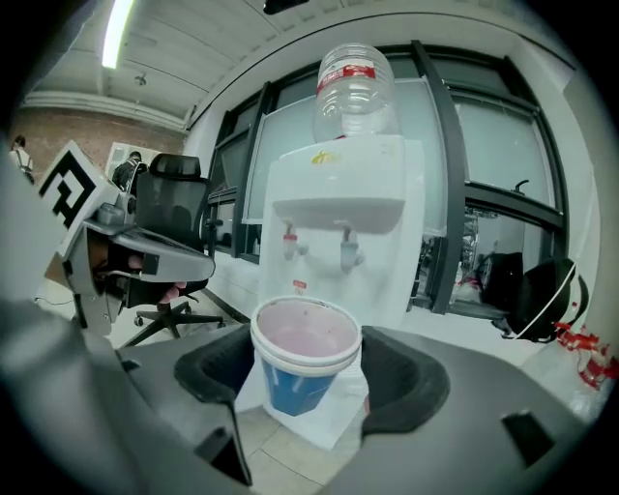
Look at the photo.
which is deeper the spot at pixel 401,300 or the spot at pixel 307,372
The spot at pixel 401,300.
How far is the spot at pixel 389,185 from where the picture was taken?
171 millimeters.
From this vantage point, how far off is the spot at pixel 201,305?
1077 millimeters.
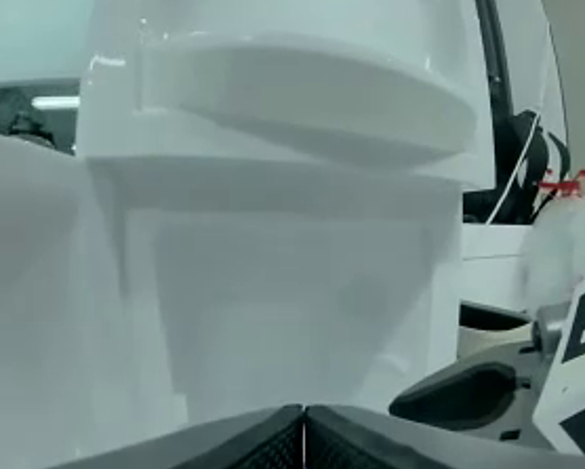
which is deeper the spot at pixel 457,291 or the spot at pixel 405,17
The spot at pixel 457,291.
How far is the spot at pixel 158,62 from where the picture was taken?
136 millimeters.
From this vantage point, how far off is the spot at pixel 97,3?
128 millimeters.
